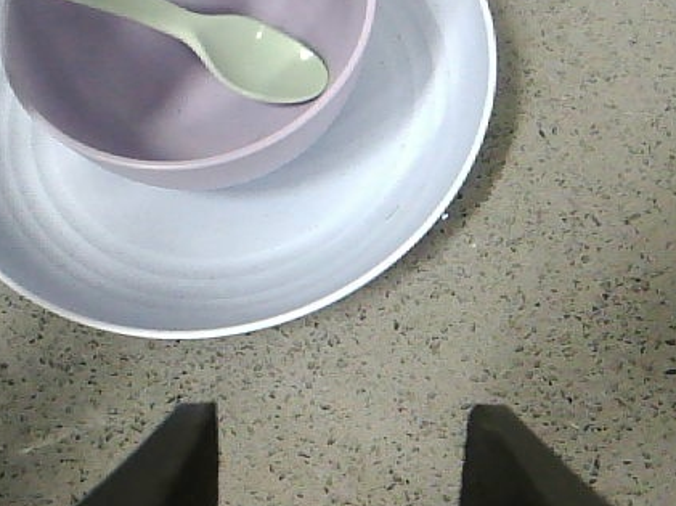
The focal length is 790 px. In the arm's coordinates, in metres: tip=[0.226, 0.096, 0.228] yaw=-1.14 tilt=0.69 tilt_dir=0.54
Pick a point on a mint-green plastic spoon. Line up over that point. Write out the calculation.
Mint-green plastic spoon: pixel (260, 63)
Spot straight below the gripper: (379, 495)
Gap right in the image ≈ -0.049 m
Gap up in the image ≈ 0.170 m
Image right, in the arm's axes = (cos(yaw), sin(yaw)) = (cos(-1.14), sin(-1.14)) = (0.418, -0.909)
Image up, in the arm's axes = (-sin(yaw), cos(yaw)) = (0.909, 0.418)
Move = gap right × image right + gap up × image up = -0.049 × (0.418, -0.909) + 0.170 × (0.909, 0.418) = (0.134, 0.116) m
New position = tip + move = (0.226, 0.096) + (0.134, 0.116) = (0.360, 0.212) m
Length of the move = √(0.134² + 0.116²) = 0.177 m
Lined up before the move (within 0.02 m)? 0.177 ≥ 0.02, so no
